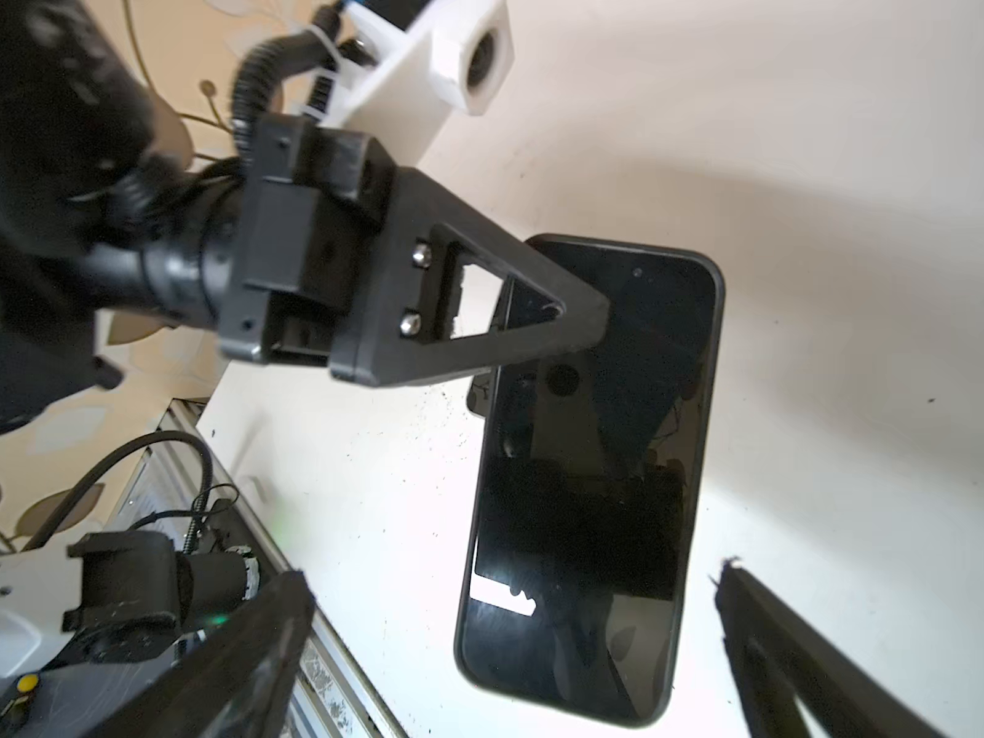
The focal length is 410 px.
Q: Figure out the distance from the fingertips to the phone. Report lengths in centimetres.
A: around 5.3 centimetres
